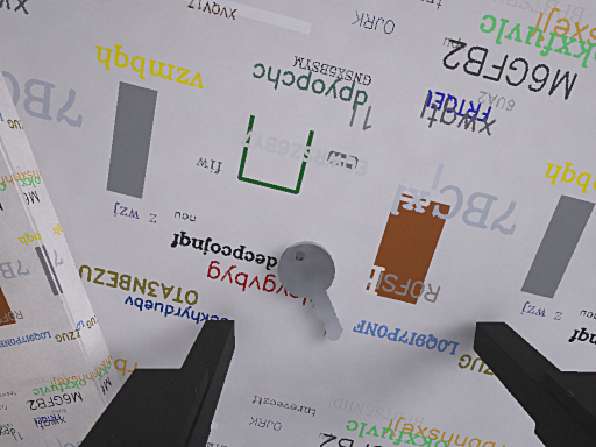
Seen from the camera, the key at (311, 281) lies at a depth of 14.0 cm.
